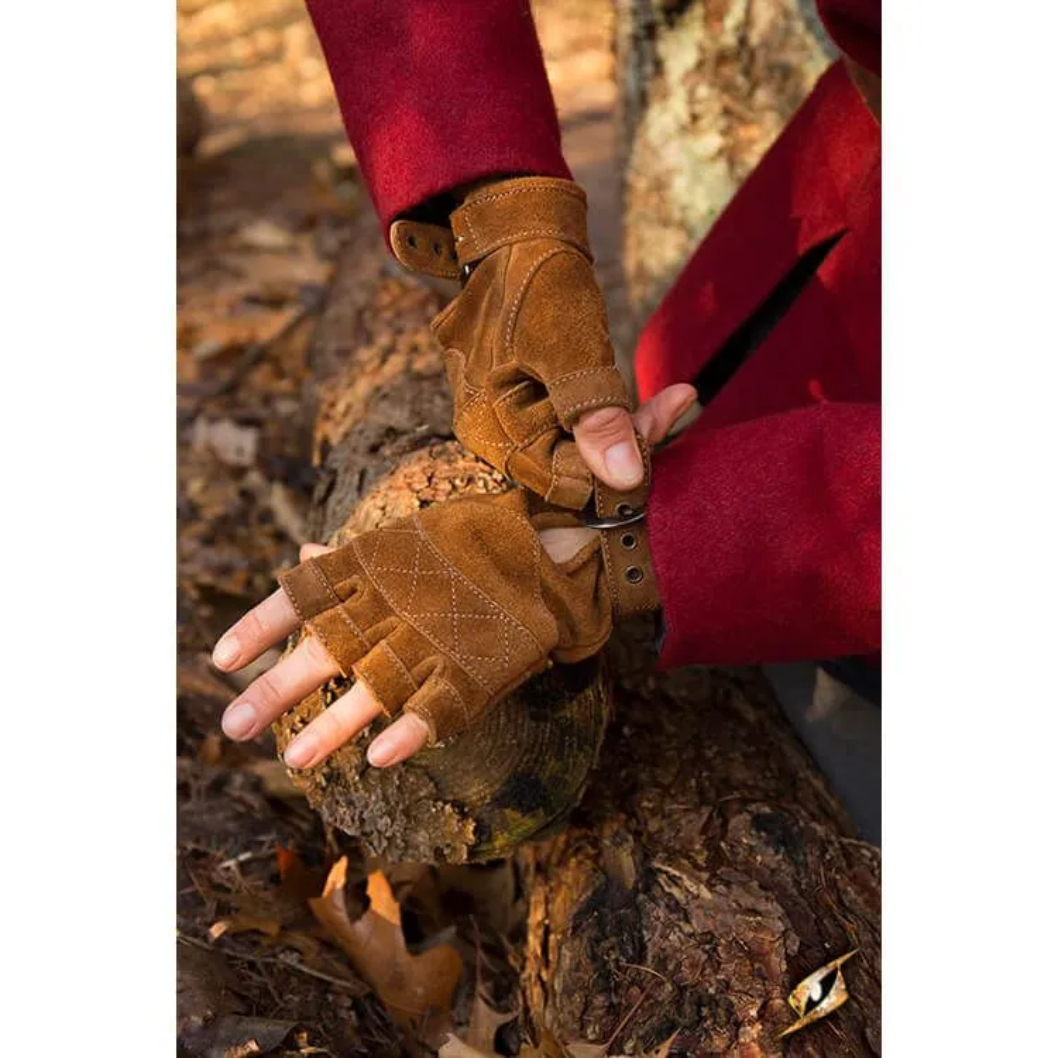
| direct distance the dry fallen leaf located at (391, 955)–the glove on left hand located at (469, 601) | 23.8 centimeters |
| the glove on left hand located at (469, 601) distance from viewpoint | 79.9 centimeters |
| distance from the point at (679, 165) to the point at (250, 841) | 61.3 centimeters |
| farther from camera (the point at (201, 809) vs the point at (679, 165)) | The point at (679, 165) |
